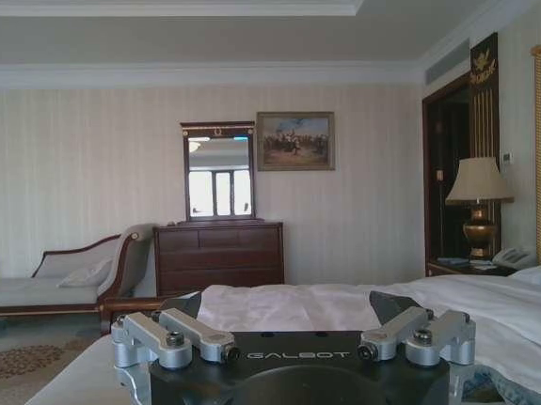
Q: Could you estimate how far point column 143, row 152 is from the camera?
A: It's roughly 376.4cm from the lens.
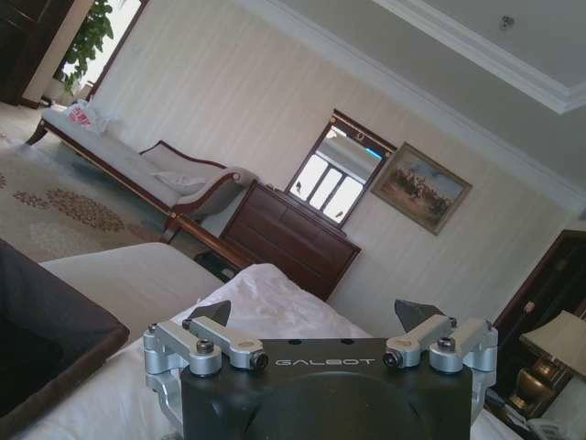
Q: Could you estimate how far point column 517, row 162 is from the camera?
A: It's roughly 353.3cm from the lens.
